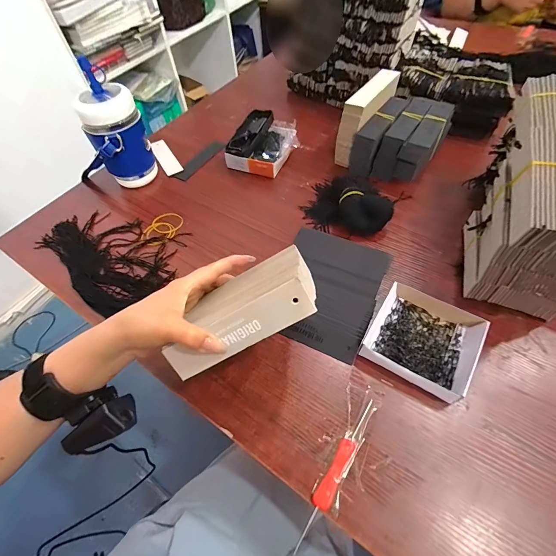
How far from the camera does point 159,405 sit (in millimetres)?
978

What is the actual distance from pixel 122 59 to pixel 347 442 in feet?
5.443

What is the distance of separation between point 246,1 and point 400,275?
7.597 ft

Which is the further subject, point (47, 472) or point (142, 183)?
point (47, 472)

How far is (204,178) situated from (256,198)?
0.113m

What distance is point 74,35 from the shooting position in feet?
3.584

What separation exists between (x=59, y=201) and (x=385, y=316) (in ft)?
1.908

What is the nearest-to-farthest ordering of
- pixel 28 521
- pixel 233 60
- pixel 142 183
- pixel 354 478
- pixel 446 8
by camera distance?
pixel 354 478 → pixel 142 183 → pixel 28 521 → pixel 446 8 → pixel 233 60

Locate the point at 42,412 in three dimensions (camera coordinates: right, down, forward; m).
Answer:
(-0.201, 0.114, 0.241)

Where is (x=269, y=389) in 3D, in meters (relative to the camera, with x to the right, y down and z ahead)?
(-0.011, 0.124, 0.331)

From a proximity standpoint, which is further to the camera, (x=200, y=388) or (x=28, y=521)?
(x=28, y=521)

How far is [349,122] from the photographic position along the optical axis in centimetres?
50.5

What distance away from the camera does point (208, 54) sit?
1794 millimetres

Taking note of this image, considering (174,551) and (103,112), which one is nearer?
(174,551)

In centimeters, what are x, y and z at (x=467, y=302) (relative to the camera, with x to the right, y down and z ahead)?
(23.3, 3.2, 39.1)

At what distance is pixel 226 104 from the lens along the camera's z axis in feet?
2.455

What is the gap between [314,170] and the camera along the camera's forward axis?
0.564 m

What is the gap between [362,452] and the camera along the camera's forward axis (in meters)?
0.292

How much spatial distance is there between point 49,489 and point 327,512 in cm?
95.4

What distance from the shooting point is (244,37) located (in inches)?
80.78

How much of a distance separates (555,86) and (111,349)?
579 mm

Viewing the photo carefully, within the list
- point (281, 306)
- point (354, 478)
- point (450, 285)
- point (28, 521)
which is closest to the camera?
point (281, 306)

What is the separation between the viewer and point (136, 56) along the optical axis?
133.8cm
